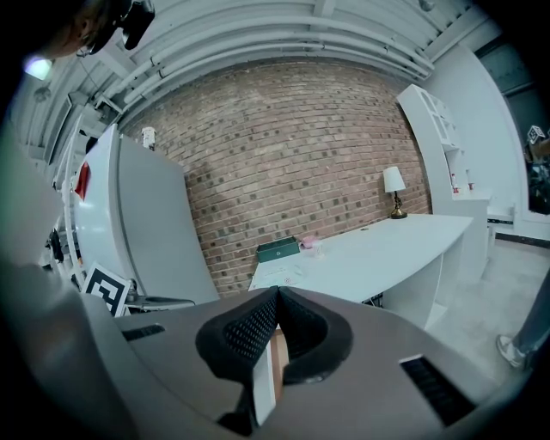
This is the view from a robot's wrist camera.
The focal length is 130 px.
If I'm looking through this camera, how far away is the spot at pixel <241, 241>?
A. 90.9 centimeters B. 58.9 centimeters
A.

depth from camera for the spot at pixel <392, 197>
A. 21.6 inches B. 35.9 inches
B.

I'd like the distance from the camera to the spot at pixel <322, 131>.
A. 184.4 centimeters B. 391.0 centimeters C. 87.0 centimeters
C.

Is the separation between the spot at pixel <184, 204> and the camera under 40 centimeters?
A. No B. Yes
A.

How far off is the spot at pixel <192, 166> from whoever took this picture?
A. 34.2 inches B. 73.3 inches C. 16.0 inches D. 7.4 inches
A.

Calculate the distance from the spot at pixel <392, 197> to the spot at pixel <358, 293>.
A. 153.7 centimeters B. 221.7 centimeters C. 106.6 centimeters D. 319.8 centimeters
C.

